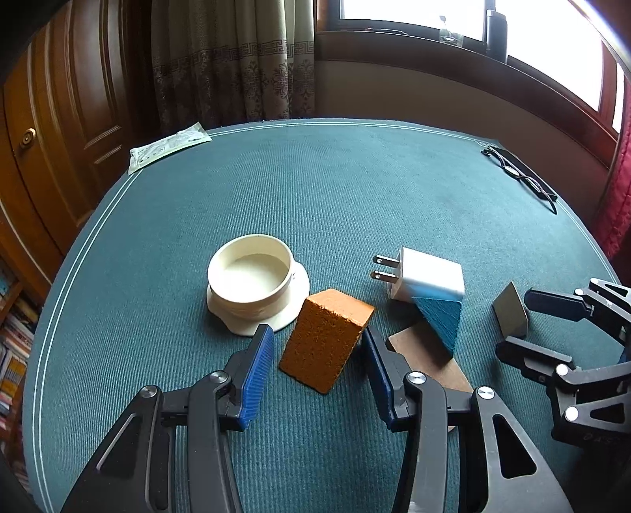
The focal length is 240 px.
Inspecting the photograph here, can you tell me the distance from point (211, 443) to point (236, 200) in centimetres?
20.2

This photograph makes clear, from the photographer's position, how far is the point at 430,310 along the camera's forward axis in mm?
111

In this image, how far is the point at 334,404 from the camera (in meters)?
0.106

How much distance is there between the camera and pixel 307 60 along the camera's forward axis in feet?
1.828

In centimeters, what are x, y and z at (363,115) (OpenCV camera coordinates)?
(15.3, -48.6, 65.9)

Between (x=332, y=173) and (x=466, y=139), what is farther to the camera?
(x=466, y=139)

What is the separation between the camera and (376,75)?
0.544 meters

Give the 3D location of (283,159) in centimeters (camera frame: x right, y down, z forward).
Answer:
(-3.8, -12.7, 26.4)

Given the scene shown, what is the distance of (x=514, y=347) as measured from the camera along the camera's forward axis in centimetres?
9.7

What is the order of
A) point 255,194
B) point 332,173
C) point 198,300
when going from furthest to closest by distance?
point 332,173
point 255,194
point 198,300

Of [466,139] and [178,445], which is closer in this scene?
[178,445]

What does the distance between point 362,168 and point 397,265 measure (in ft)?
0.508

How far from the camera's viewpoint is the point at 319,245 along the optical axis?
0.572 feet

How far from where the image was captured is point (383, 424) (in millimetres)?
98

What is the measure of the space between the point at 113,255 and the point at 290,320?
0.182m

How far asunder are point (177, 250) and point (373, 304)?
0.152 meters

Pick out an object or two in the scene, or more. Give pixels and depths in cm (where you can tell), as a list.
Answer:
- cream round dish (252, 282): 13.9 cm
- orange wedge block (326, 338): 10.7 cm
- white plug charger (428, 274): 12.9 cm
- blue wedge (440, 322): 10.6 cm
- dark flat case (521, 166)
- paper packet (170, 146): 30.5 cm

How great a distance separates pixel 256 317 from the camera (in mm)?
128
